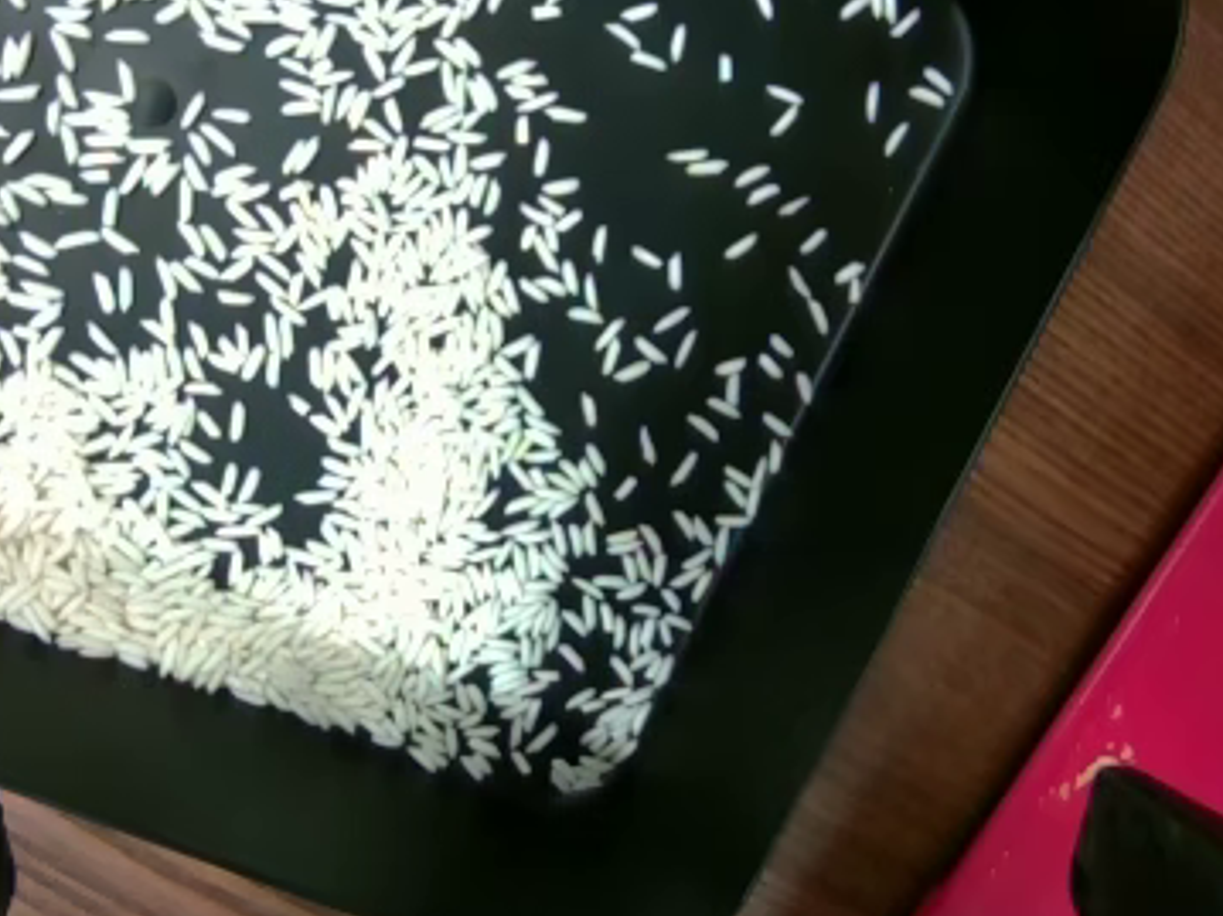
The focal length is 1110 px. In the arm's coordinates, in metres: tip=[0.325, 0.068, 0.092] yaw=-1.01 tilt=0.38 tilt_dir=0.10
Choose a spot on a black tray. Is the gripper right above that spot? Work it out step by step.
Black tray: at (574, 890)
Spot straight below the gripper: (444, 557)
Offset right in the picture ≈ 0.020 m
Offset up in the picture ≈ -0.054 m
Picture right, in the arm's axes = (cos(yaw), sin(yaw)) = (cos(-1.01), sin(-1.01)) = (0.532, -0.847)
Picture up, in the arm's axes = (-sin(yaw), cos(yaw)) = (0.847, 0.532)
Move = offset right × picture right + offset up × picture up = 0.020 × (0.532, -0.847) + (-0.054) × (0.847, 0.532) = (-0.035, -0.046) m
New position = tip + move = (0.325, 0.068) + (-0.035, -0.046) = (0.290, 0.022) m
Length of the move = √((-0.035)² + (-0.046)²) = 0.058 m
Lined up (within 0.02 m)? 0.058 ≥ 0.02, so no
